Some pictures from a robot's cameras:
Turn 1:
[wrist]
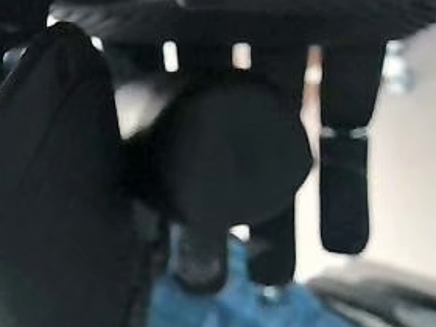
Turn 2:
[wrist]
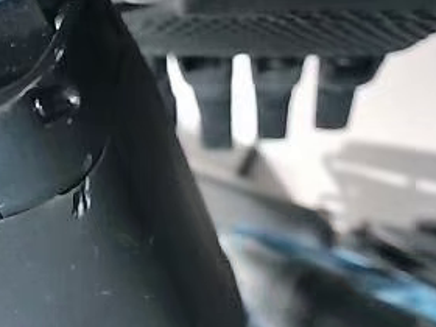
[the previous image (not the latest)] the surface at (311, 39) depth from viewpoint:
85 mm
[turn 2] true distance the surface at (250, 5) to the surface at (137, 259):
40 mm
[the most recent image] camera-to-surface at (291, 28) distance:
78 mm
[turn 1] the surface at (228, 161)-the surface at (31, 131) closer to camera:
The surface at (31, 131)
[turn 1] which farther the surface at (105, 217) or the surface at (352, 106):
The surface at (352, 106)
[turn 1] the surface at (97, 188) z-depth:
81 mm
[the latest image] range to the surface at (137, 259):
69 mm
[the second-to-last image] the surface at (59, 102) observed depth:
70 mm
